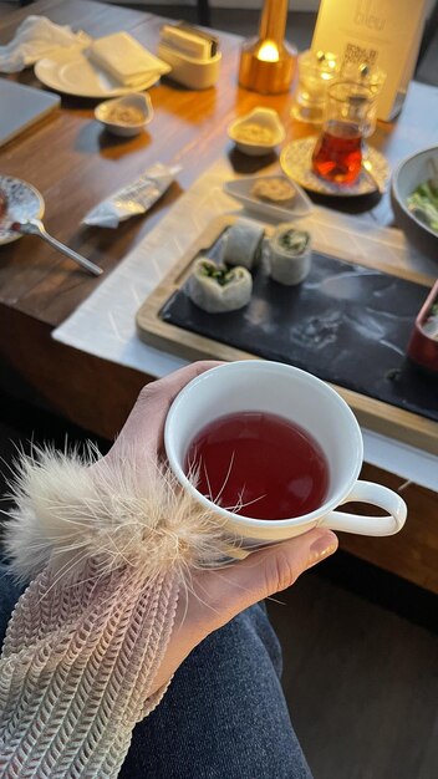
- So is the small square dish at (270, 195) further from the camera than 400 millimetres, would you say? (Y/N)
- Y.
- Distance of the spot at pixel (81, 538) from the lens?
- 641 millimetres.
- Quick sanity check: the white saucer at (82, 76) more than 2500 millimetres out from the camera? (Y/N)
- N.
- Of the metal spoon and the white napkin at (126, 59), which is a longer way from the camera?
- The white napkin.
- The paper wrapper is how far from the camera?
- 1020 millimetres.
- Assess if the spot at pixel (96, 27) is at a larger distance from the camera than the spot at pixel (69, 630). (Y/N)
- Y.
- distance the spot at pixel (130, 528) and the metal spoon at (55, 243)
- 424 millimetres.
